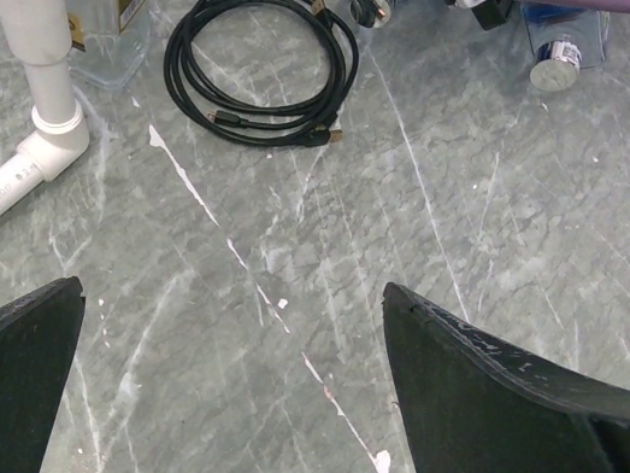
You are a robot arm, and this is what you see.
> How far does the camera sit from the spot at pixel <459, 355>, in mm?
Around 98 mm
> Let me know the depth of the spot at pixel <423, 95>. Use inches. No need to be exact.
Around 19 in
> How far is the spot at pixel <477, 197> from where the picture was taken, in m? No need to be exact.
Around 0.46 m
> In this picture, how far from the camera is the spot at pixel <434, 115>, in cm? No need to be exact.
Around 48 cm
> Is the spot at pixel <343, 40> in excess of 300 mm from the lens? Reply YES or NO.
YES
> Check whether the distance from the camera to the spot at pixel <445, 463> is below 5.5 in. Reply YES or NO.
YES
